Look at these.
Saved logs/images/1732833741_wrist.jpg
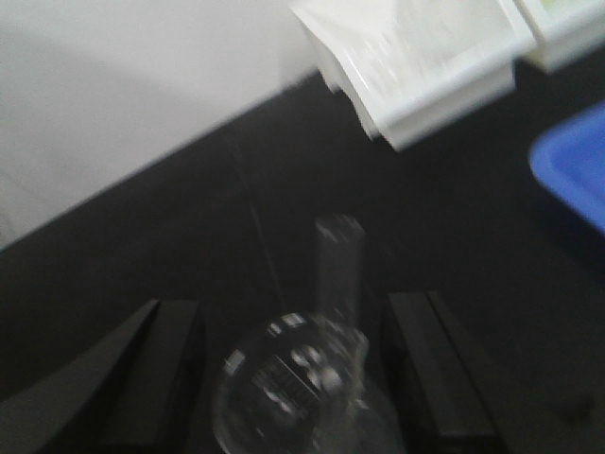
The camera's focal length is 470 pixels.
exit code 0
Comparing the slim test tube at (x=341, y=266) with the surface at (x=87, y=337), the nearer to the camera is the slim test tube at (x=341, y=266).
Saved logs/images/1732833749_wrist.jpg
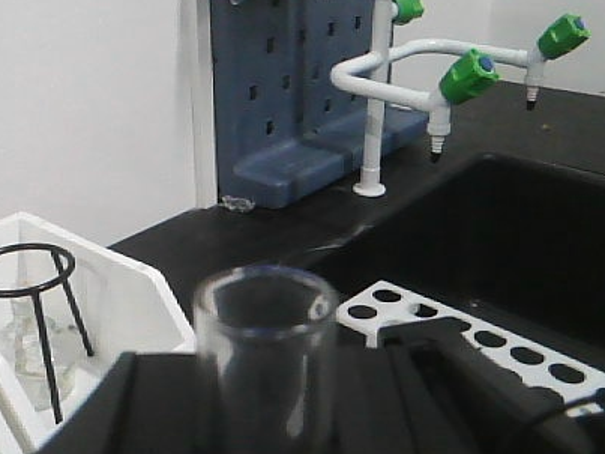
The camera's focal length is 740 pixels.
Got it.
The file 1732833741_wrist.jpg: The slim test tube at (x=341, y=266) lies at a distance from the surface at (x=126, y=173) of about 0.56 m.
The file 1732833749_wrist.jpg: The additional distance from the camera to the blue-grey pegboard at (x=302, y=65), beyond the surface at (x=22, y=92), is 0.31 m.
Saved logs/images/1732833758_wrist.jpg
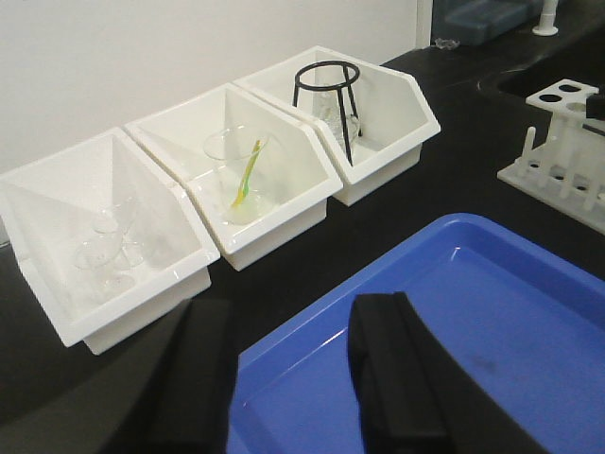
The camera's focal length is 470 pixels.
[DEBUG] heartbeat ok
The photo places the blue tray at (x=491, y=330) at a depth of 0.42 m.
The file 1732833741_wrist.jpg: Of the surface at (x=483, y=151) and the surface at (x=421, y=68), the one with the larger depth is the surface at (x=421, y=68).
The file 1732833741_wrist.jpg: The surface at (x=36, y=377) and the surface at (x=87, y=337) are 0.07 m apart.
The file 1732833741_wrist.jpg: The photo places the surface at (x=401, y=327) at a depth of 0.10 m.
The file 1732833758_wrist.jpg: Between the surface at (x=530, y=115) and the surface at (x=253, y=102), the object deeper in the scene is the surface at (x=530, y=115).
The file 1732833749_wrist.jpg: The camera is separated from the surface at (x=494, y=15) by 1.57 m.
